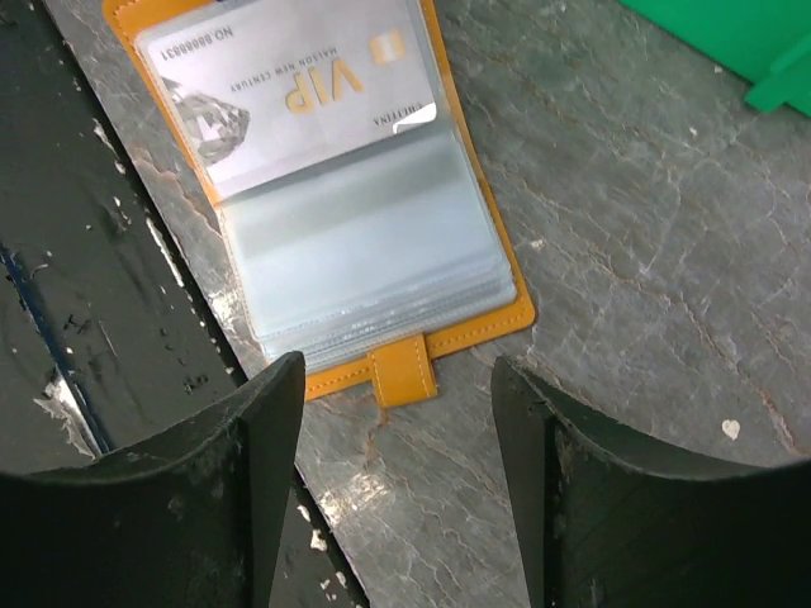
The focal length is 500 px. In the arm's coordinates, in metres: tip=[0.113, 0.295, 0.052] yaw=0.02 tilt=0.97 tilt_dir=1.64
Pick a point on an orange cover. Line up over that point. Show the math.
Orange cover: at (398, 370)
Where the gripper would land: (403, 361)
Gap right in the image: about -0.002 m
Gap up in the image: about -0.003 m
Image right, in the arm's axes = (cos(yaw), sin(yaw)) = (cos(0.02), sin(0.02)) = (1.000, 0.020)
Image up, in the arm's axes = (-sin(yaw), cos(yaw)) = (-0.020, 1.000)
Move = gap right * image right + gap up * image up = -0.002 * (1.000, 0.020) + (-0.003) * (-0.020, 1.000) = (-0.002, -0.003) m
Target = tip + move = (0.113, 0.295) + (-0.002, -0.003) = (0.111, 0.292) m
Length of the move = sqrt((-0.002)^2 + (-0.003)^2) = 0.004 m
Lined up before moving (within 0.02 m)? 0.004 < 0.02, so yes
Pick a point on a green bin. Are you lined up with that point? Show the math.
Green bin: at (758, 38)
Where the gripper would land: (403, 361)
Gap right in the image: about 0.122 m
Gap up in the image: about 0.107 m
Image right, in the arm's axes = (cos(yaw), sin(yaw)) = (cos(0.02), sin(0.02)) = (1.000, 0.020)
Image up, in the arm's axes = (-sin(yaw), cos(yaw)) = (-0.020, 1.000)
Move = gap right * image right + gap up * image up = 0.122 * (1.000, 0.020) + 0.107 * (-0.020, 1.000) = (0.120, 0.109) m
Target = tip + move = (0.113, 0.295) + (0.120, 0.109) = (0.233, 0.404) m
Length of the move = sqrt(0.120^2 + 0.109^2) = 0.162 m
Lined up (within 0.02 m)? 0.162 >= 0.02, so no
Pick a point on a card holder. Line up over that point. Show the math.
Card holder: at (373, 259)
Where the gripper would land: (403, 361)
Gap right in the image: about -0.011 m
Gap up in the image: about 0.038 m
Image right, in the arm's axes = (cos(yaw), sin(yaw)) = (cos(0.02), sin(0.02)) = (1.000, 0.020)
Image up, in the arm's axes = (-sin(yaw), cos(yaw)) = (-0.020, 1.000)
Move = gap right * image right + gap up * image up = -0.011 * (1.000, 0.020) + 0.038 * (-0.020, 1.000) = (-0.012, 0.038) m
Target = tip + move = (0.113, 0.295) + (-0.012, 0.038) = (0.101, 0.333) m
Length of the move = sqrt((-0.012)^2 + 0.038^2) = 0.040 m
Lined up before moving (within 0.02 m)? 0.040 >= 0.02, so no
